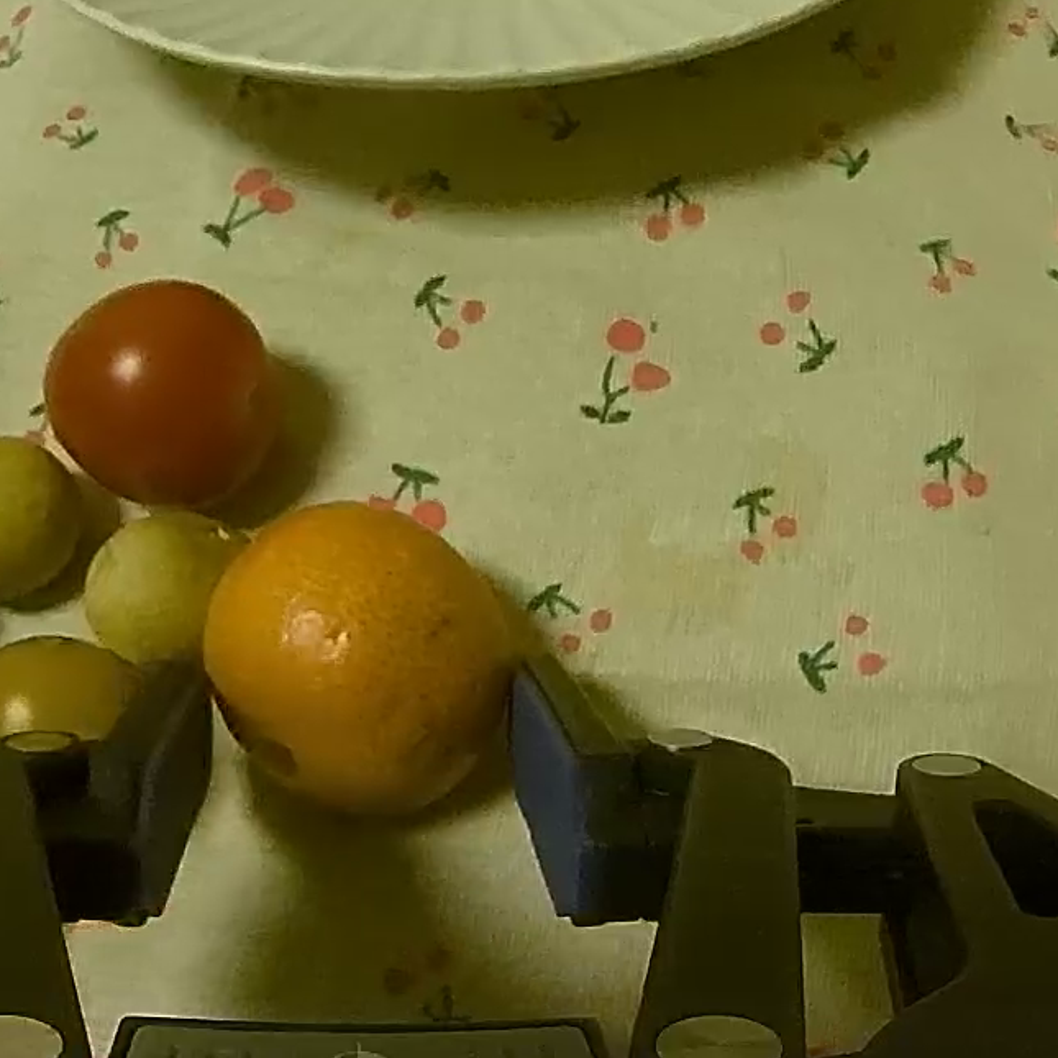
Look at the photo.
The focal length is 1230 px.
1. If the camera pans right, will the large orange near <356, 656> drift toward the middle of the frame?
No
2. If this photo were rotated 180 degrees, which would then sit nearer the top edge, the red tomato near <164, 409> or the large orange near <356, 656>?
The large orange
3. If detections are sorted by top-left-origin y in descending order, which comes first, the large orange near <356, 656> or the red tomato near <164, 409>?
The large orange
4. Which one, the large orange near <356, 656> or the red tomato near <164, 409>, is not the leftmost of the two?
The large orange
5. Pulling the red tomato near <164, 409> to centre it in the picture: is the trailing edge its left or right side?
Left
